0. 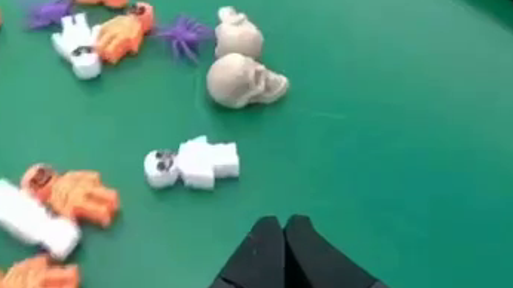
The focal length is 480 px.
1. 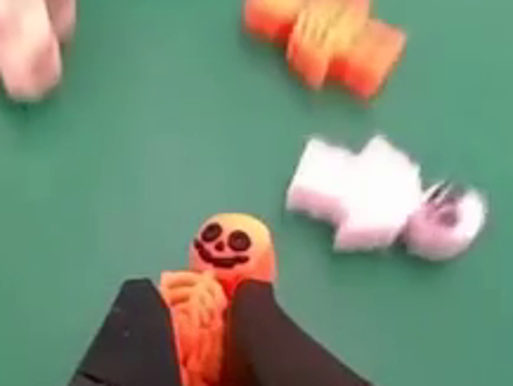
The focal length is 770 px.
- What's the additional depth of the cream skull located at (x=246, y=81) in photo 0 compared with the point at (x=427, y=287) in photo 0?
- 0.039 meters.
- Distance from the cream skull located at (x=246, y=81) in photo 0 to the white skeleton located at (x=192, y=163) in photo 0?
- 0.043 meters.
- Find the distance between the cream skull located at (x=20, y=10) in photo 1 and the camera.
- 0.149 meters.
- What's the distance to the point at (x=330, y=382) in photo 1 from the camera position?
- 0.076 meters.
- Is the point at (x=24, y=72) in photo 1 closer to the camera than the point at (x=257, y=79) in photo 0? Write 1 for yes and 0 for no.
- 1
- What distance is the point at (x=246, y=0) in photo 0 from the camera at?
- 0.240 meters.
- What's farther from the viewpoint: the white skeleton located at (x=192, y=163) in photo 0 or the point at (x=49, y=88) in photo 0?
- The point at (x=49, y=88) in photo 0.
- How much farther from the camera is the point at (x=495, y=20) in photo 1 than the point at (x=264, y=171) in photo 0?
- 0.027 meters.
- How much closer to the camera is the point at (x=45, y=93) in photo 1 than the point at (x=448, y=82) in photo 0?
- 0.038 meters.
